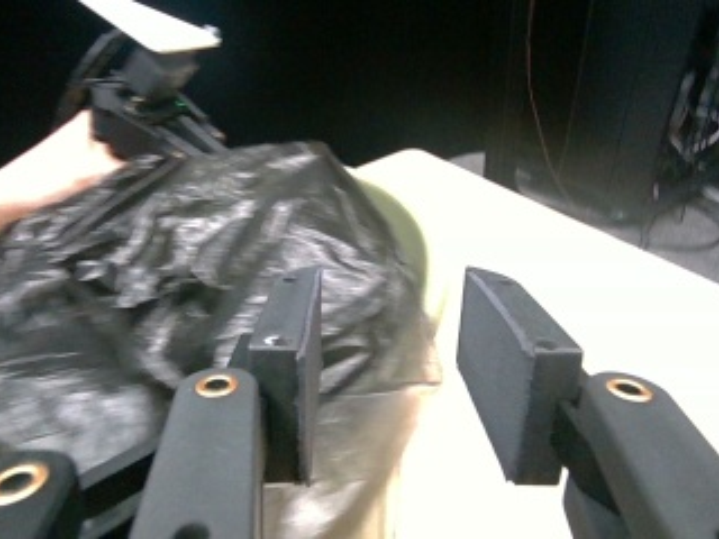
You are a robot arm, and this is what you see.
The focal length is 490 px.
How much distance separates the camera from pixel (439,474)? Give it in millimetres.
Its depth is about 334 mm.
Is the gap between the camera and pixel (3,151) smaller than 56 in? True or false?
true
